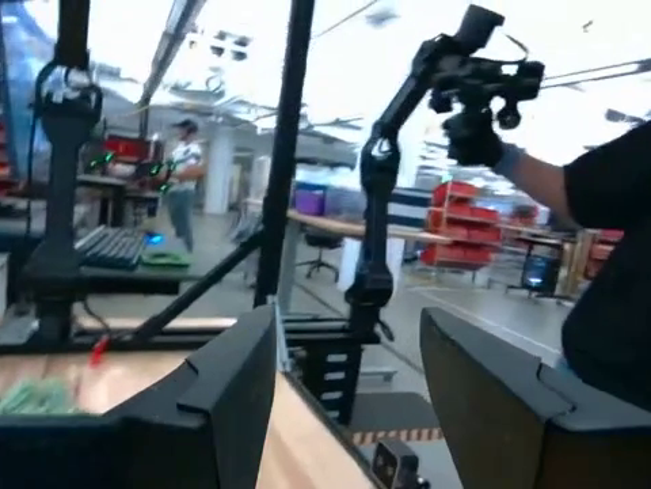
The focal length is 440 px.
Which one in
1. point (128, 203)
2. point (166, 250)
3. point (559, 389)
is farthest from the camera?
point (128, 203)

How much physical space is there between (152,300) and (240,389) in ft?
3.576

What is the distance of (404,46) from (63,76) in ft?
16.812

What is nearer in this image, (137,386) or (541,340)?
(137,386)

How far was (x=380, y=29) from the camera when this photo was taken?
508.3 cm

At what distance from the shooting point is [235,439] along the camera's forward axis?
6.8 centimetres

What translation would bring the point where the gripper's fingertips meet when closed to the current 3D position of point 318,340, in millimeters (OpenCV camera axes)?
(-23, 179, 804)

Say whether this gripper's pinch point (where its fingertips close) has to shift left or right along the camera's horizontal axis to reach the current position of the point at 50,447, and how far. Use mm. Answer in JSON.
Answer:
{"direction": "left", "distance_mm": 29}

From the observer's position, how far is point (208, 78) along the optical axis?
202.54 inches

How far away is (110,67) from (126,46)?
11.83 inches

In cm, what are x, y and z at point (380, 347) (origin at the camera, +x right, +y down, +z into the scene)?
(44.4, 83.7, 359.8)

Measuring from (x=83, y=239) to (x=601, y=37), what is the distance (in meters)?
4.537

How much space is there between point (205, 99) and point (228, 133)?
531mm

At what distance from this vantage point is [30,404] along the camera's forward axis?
0.311 metres

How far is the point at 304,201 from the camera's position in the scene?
292.5 centimetres

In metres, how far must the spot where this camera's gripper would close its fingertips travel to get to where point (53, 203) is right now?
0.707

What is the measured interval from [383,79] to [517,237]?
261.7cm

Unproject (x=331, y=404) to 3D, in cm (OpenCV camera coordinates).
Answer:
(1.2, 34.4, 94.5)

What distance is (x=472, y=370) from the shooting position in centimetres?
8.0

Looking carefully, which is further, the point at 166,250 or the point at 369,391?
the point at 369,391

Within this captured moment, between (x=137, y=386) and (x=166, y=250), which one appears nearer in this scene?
(x=137, y=386)

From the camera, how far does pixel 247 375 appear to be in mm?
74

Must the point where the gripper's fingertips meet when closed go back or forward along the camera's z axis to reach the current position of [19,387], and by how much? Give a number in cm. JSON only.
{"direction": "forward", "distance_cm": 21.6}

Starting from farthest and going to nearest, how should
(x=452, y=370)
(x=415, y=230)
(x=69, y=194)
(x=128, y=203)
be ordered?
1. (x=128, y=203)
2. (x=415, y=230)
3. (x=69, y=194)
4. (x=452, y=370)

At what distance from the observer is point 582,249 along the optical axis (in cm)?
577.3

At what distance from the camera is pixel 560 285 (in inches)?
230.06

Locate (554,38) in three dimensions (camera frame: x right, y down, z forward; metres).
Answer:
(2.168, -1.952, 4.234)
